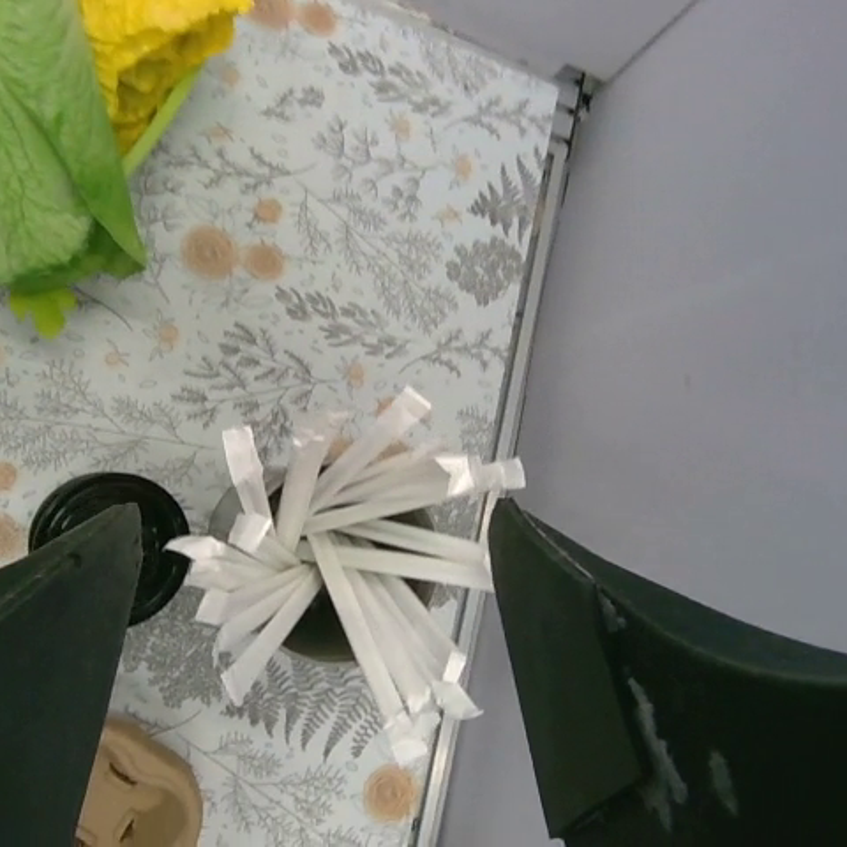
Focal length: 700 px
**To lose sight of the black lid seen at (87, 494) as quickly as possible by panning, which way should the camera go, left or right?**
Right

**To drag the brown cup carrier seen at (142, 794) toward the centre of the photo, which way should it be pulled, left or right?**
Right

**Because of the brown cup carrier seen at (142, 794), which side of the frame is the safe lane, right or left?**
Right

